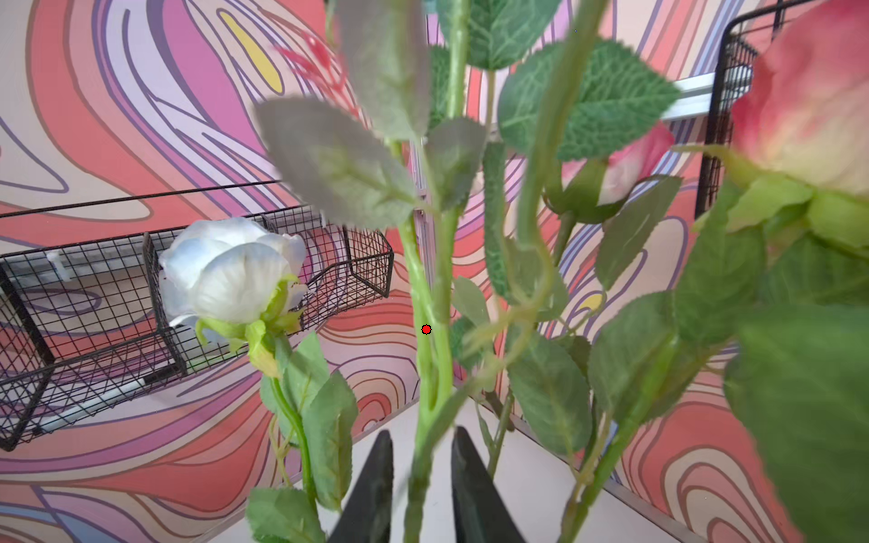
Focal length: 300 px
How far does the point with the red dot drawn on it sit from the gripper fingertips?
3.5 cm from the fingertips.
